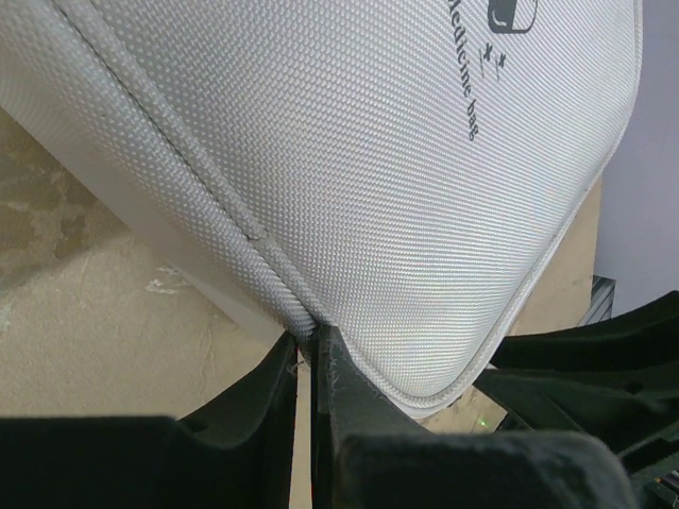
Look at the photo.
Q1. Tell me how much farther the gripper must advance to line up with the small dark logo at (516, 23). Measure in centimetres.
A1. Approx. 8.9 cm

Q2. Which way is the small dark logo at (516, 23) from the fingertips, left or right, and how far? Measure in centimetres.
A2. Right: 7.2 cm

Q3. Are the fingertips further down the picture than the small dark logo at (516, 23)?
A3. Yes

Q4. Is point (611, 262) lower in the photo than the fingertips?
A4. No

